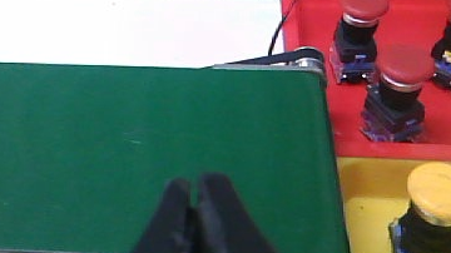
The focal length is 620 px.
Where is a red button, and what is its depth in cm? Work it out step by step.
Location: (362, 3)
Edge pixels: (341, 4), (387, 4)
Size in the image = 387 − 341 = 46 px
Actual size ≈ 3.4 cm
Distance from the camera = focal length × actual size / size in the image = 620 × 3.4 / 46 = 45.8 cm
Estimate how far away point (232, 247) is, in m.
0.087
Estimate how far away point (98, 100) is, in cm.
40.5
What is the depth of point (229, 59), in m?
0.543
